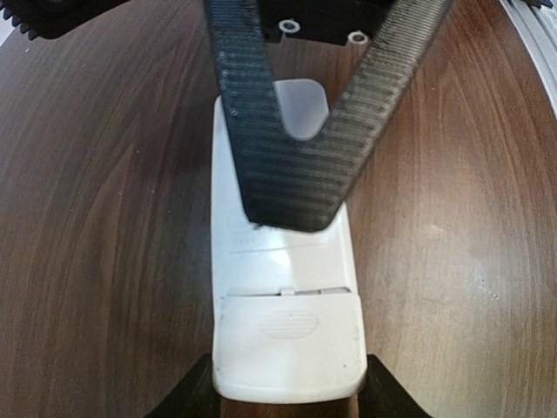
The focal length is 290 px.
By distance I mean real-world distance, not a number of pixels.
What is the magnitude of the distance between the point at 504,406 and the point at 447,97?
0.165m

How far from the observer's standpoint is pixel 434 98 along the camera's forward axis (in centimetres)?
14.2

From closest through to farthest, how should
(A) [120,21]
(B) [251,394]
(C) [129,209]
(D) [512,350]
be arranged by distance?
(B) [251,394] → (D) [512,350] → (C) [129,209] → (A) [120,21]

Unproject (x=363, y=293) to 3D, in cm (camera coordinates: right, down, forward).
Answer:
(3.2, 3.1, 11.5)

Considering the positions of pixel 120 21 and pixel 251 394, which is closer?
pixel 251 394

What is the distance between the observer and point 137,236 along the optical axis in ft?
0.433

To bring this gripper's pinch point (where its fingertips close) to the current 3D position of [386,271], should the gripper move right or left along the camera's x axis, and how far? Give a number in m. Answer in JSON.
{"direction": "right", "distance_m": 0.041}

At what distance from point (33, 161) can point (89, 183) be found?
7.6cm

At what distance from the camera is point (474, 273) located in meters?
0.112

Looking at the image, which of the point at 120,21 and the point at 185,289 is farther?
the point at 120,21

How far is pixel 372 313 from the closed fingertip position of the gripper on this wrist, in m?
0.042

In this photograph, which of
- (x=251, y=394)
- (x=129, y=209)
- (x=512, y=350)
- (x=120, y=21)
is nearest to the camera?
(x=251, y=394)

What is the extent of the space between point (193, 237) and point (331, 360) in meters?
0.081

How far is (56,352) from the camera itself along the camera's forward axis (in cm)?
11.6

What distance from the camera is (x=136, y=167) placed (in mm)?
145

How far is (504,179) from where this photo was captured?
12.4 cm

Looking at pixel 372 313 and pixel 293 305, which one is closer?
pixel 293 305

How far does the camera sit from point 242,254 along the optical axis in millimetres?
105

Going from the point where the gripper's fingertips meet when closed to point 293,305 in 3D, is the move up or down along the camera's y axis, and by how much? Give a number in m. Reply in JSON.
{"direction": "up", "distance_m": 0.025}

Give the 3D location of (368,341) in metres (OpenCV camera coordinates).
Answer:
(0.034, 0.050, 0.109)

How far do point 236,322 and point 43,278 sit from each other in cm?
13.4

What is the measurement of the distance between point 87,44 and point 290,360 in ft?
0.992

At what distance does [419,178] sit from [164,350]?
0.141m

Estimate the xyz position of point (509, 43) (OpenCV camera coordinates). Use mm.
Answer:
(177, -138, 156)

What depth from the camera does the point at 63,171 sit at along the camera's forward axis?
15.2 cm

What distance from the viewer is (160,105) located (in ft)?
0.516

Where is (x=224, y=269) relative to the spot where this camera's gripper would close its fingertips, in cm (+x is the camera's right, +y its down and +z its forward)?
(-2.3, -3.4, 1.1)
